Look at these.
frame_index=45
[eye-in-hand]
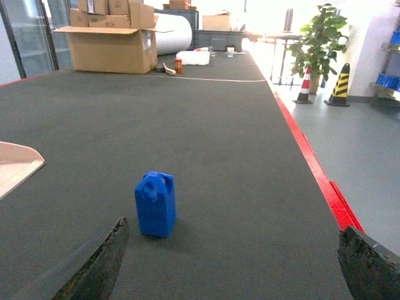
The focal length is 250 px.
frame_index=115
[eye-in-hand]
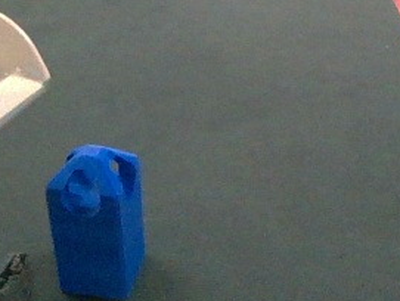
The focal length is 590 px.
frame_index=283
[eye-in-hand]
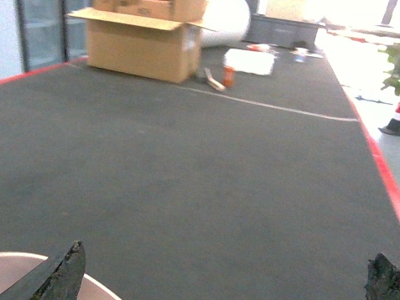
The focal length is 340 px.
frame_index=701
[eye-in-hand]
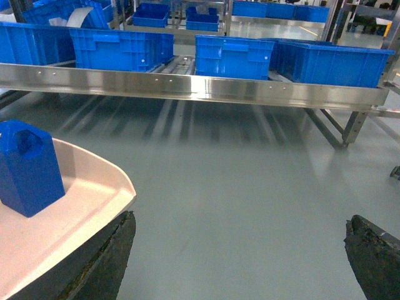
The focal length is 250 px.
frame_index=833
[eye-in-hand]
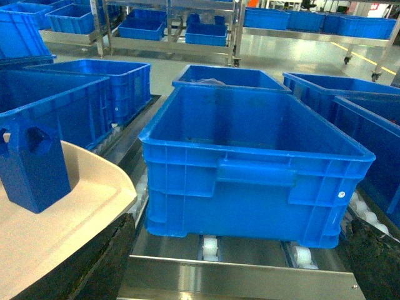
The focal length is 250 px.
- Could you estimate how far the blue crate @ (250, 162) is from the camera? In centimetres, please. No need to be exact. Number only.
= 33
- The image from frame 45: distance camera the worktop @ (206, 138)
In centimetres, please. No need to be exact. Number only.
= 70
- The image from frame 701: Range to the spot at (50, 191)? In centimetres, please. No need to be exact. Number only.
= 26
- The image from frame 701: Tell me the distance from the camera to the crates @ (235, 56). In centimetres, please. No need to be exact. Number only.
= 106
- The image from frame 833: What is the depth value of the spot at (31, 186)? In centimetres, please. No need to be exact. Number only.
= 27
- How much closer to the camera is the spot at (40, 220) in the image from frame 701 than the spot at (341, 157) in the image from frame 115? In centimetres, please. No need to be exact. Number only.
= 28
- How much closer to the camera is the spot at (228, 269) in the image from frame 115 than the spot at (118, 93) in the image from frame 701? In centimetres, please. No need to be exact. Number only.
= 69
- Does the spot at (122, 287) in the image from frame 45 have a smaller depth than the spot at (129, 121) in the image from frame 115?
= yep
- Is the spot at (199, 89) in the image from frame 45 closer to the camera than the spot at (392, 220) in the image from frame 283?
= nope
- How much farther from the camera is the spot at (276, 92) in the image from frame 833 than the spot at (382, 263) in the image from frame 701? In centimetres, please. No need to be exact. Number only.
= 65
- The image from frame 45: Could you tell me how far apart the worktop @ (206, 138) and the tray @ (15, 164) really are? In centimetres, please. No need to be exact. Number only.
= 45
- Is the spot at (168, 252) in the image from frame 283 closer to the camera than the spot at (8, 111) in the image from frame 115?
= nope
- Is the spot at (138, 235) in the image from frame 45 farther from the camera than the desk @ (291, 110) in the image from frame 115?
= nope
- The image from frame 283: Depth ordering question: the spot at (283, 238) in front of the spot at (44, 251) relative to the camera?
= nope
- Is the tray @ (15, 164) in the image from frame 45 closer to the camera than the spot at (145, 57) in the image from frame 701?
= yep
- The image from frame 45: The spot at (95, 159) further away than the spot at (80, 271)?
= yep
